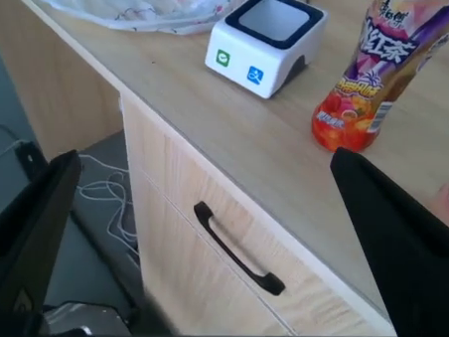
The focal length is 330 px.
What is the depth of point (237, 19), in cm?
37.3
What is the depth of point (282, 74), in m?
0.35
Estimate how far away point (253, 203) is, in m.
0.30
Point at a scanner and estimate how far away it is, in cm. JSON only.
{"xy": [266, 44], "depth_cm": 34.3}
